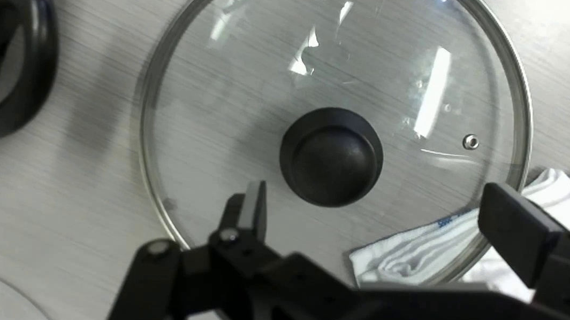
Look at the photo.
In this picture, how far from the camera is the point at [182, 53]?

9.9 inches

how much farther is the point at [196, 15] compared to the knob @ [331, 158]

1.7 inches

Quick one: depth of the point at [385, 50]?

9.6 inches

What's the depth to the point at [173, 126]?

10.4 inches

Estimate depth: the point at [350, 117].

8.4 inches

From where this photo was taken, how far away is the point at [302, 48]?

9.7 inches

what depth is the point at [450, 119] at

10.0 inches

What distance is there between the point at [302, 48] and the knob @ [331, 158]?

3.3 inches

